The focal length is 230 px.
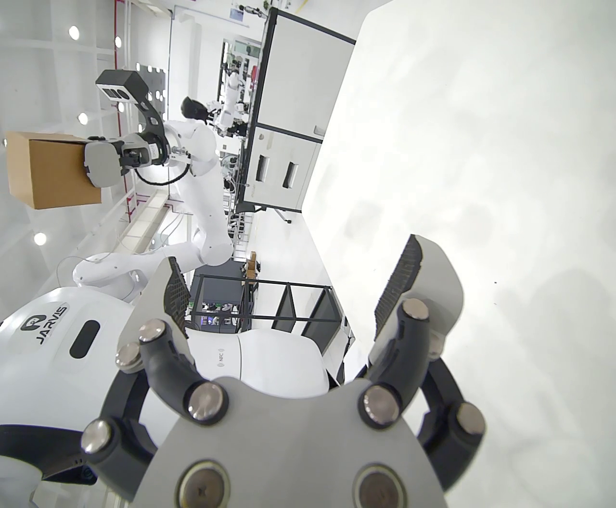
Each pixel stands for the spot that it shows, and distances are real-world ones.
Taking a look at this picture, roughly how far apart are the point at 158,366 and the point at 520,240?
0.296m

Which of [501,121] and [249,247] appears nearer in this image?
[501,121]

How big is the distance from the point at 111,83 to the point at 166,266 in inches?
14.26

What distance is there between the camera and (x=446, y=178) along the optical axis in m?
0.298

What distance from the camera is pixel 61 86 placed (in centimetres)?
396.3

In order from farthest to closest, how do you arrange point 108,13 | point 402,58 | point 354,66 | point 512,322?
1. point 108,13
2. point 354,66
3. point 402,58
4. point 512,322

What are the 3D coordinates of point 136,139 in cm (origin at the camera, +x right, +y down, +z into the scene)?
(-26.5, -17.8, 36.8)

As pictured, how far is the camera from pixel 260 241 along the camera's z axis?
489.5 cm

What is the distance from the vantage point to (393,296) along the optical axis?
8.8 cm

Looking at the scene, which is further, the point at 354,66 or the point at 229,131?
the point at 229,131

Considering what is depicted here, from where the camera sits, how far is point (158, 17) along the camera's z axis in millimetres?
4850

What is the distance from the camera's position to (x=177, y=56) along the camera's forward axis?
5.349m

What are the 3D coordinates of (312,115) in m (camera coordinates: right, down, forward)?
(0.055, -0.526, 0.899)

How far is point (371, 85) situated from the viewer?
1.644 feet

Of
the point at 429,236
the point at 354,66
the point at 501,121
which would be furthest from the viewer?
the point at 354,66

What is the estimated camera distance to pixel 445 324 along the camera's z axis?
76 millimetres

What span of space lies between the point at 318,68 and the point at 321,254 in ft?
2.266

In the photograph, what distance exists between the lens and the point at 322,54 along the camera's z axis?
0.773 metres

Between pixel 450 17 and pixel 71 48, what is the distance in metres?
6.920

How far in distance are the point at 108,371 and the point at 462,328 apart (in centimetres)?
50.0

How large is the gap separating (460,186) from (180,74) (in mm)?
7530

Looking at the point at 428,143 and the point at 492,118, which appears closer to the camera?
the point at 492,118

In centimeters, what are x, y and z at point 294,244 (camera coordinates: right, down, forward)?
(-5.8, -4.0, 302.2)
